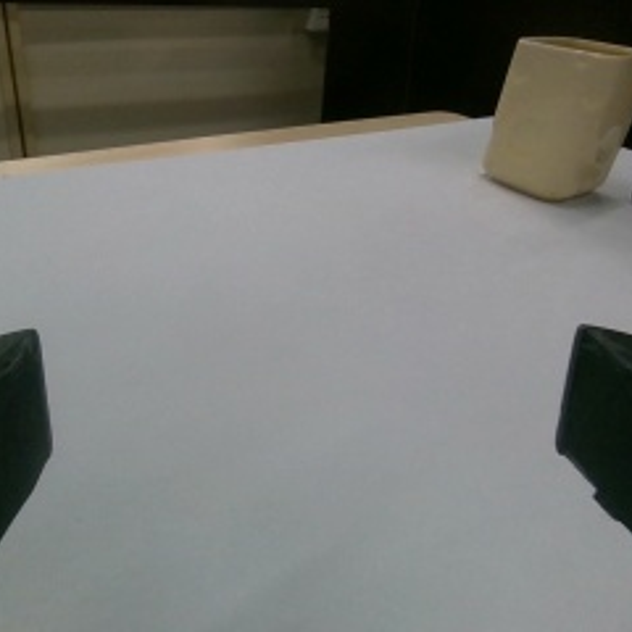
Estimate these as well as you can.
Operator: If someone accidentally deleted half the image and the cup vanished, which half went, left or right?
Robot: Right
Operator: If this photo were cropped to just its right half, would most of the cup survive the crop?
Robot: Yes
